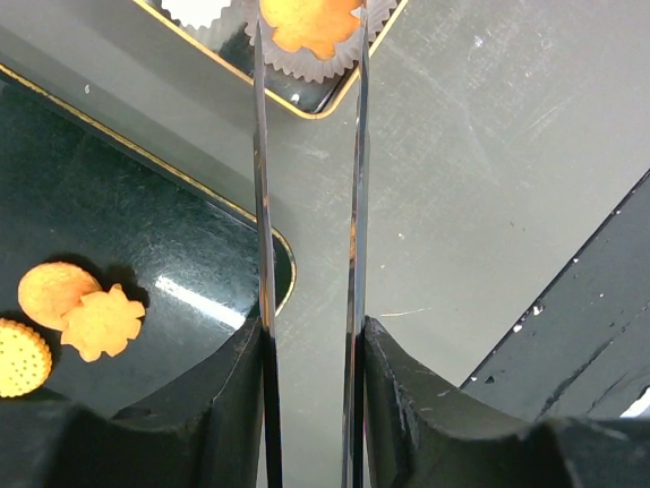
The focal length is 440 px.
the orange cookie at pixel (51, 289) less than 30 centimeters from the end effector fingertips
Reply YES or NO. YES
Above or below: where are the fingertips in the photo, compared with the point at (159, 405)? The fingertips appear above the point at (159, 405) in the photo.
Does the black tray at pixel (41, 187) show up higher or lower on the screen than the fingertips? In the photo, the black tray at pixel (41, 187) appears higher than the fingertips.
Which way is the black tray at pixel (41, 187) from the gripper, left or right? The answer is left.
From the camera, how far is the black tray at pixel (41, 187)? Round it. Estimated at 23 centimeters.
